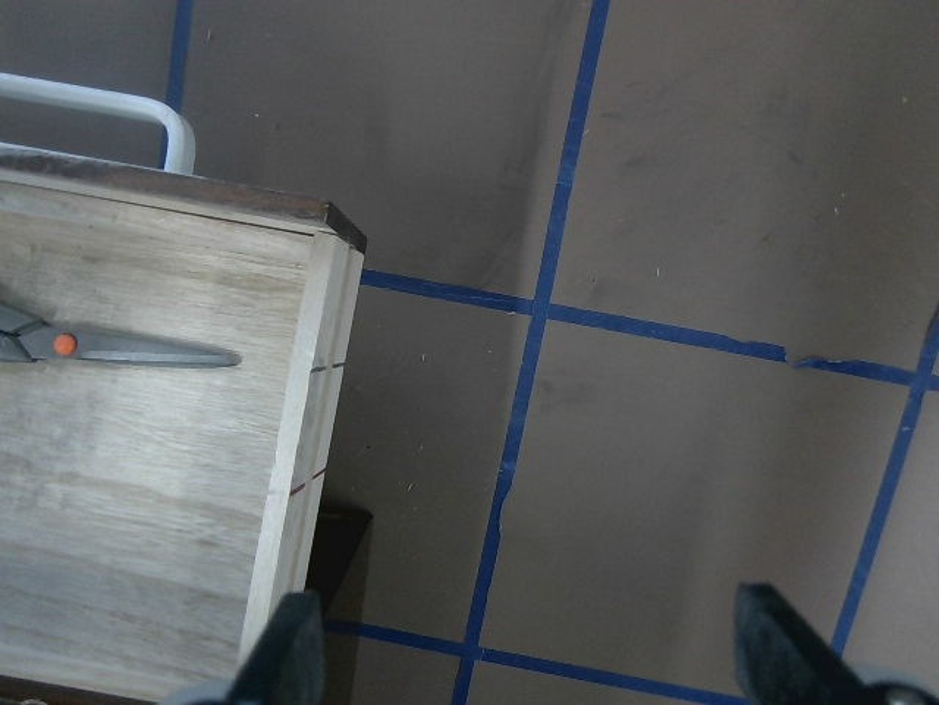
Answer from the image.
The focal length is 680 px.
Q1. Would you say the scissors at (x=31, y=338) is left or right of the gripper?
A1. Left.

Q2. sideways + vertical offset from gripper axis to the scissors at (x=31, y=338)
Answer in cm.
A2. Left: 22.4 centimetres; up: 4.8 centimetres.

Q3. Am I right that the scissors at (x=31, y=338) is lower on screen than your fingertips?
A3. No.

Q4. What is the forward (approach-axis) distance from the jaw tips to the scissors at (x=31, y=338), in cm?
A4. 16.7 centimetres.

